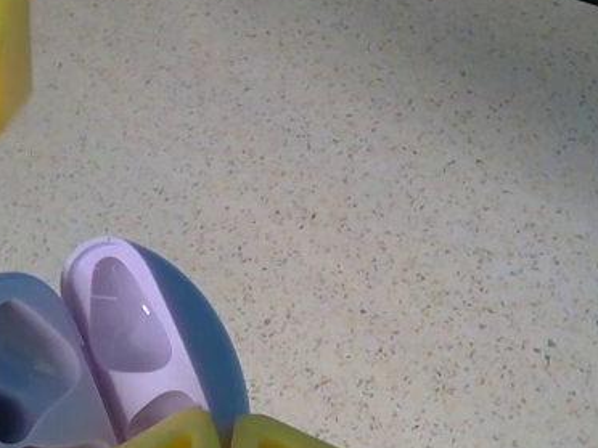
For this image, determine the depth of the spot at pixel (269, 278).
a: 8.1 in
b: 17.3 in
b

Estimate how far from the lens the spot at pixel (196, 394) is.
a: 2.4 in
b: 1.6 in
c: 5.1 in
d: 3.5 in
d

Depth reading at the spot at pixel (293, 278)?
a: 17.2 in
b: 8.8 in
a

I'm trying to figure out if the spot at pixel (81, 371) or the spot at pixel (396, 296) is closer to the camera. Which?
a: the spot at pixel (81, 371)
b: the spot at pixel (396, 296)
a

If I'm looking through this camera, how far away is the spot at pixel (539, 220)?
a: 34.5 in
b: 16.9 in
b

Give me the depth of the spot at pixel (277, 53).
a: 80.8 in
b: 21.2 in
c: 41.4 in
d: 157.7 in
b

